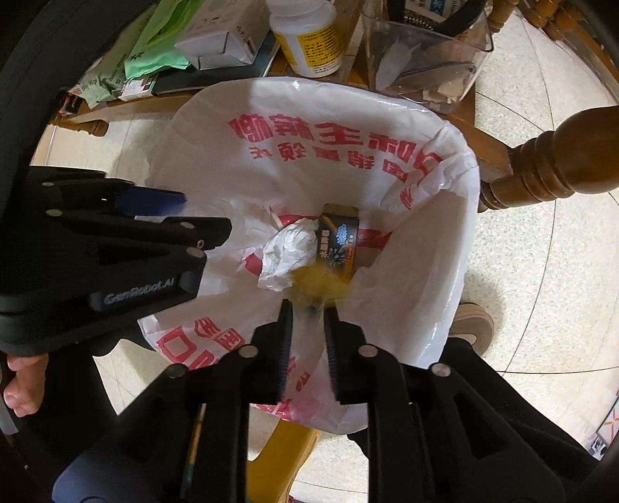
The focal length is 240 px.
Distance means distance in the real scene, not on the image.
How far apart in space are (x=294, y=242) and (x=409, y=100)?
0.744 feet

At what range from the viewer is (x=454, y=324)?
280 millimetres

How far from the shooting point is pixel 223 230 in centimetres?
13.4

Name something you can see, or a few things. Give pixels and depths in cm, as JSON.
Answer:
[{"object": "small dark carton", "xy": [341, 240], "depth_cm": 30.7}, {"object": "crumpled white tissue", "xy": [286, 252], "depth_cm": 32.0}]

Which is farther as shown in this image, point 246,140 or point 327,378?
point 246,140

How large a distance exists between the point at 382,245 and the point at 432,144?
0.18 meters

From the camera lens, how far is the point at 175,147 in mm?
151

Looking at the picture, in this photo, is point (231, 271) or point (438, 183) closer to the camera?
point (438, 183)

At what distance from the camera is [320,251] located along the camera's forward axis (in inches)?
12.40

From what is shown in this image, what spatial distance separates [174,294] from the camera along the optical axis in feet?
0.22

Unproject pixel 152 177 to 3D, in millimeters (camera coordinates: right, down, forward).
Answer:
(-119, -54, 147)

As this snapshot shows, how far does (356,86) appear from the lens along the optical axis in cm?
16.6

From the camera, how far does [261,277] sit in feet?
1.03

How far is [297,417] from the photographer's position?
5.59 inches

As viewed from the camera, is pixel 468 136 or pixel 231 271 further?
pixel 231 271

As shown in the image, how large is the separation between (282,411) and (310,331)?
0.10m

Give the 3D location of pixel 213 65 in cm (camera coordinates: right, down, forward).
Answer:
(-9.1, -17.4, 16.3)

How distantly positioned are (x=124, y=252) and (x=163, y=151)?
0.436ft
